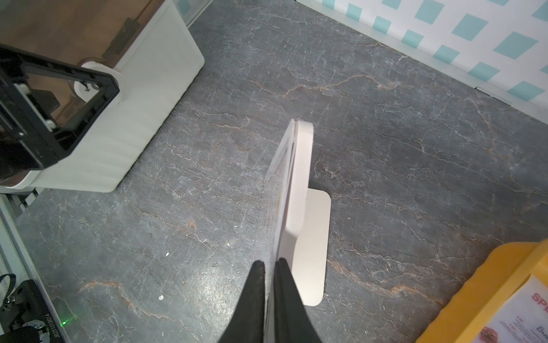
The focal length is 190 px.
Before approaching the white menu holder at <286, 223>, the arm must first move 0.007m right and 0.029m up.
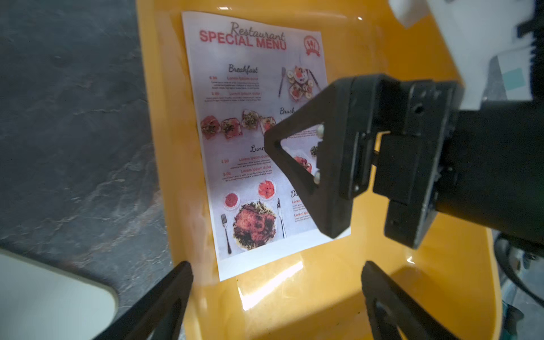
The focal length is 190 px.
Before approaching the paper at <257, 65>, the arm must first move 0.016m left and 0.085m up.
